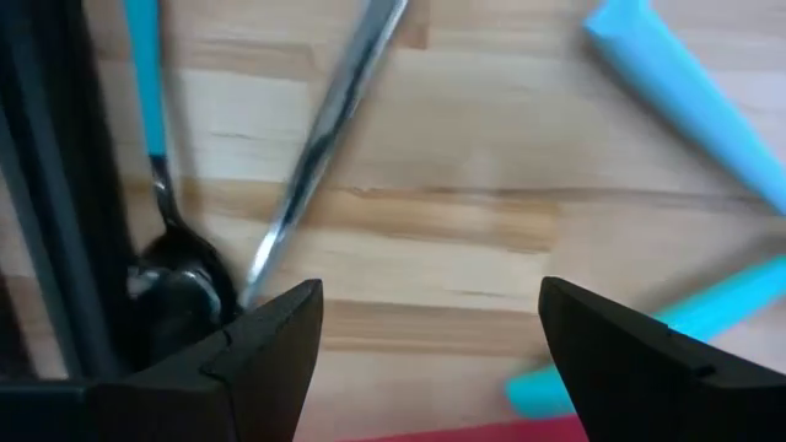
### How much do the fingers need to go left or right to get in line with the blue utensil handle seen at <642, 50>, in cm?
5.6 centimeters to the right

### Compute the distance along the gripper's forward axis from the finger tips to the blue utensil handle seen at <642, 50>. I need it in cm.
1.8 centimeters

